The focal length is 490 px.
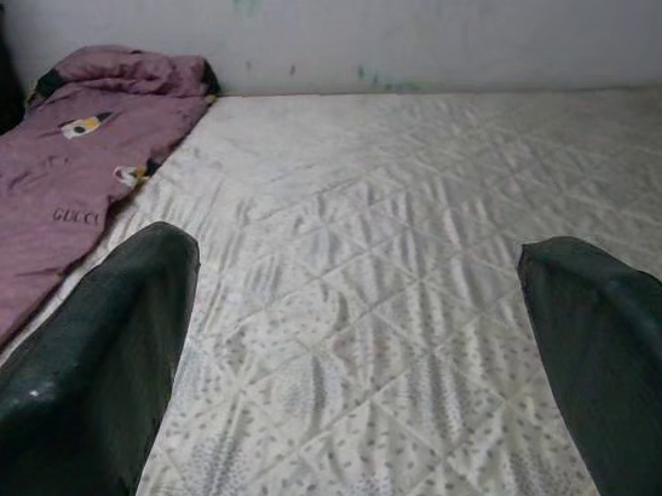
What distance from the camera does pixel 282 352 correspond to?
22.69 inches

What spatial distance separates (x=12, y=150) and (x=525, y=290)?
116.9 cm

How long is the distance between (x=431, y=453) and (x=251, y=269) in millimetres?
351

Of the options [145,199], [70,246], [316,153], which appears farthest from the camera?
[316,153]

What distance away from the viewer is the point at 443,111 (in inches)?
46.30

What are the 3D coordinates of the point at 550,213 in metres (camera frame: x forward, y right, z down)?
(0.801, 0.352, -0.056)

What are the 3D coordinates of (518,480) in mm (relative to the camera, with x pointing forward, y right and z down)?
(448, 165, 206)

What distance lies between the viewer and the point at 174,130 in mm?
1080

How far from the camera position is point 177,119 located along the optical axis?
3.664ft

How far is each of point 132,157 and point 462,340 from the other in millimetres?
724

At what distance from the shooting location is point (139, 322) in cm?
7.2

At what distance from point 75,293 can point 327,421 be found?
463mm

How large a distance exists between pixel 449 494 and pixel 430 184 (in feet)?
1.833

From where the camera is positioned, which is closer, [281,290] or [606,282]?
[606,282]

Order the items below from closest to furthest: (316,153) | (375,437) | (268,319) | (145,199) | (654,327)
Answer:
(654,327) < (375,437) < (268,319) < (145,199) < (316,153)

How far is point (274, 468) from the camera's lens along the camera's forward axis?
46.2 centimetres

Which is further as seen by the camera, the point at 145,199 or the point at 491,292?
the point at 145,199

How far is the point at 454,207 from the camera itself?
0.823 metres

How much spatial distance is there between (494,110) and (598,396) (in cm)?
119.9

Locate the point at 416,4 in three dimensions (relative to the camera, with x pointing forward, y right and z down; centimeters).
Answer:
(118.9, 20.9, -59.7)

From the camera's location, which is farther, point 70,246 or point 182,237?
point 70,246

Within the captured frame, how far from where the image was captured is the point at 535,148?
3.272 feet

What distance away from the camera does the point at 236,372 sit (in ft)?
1.823
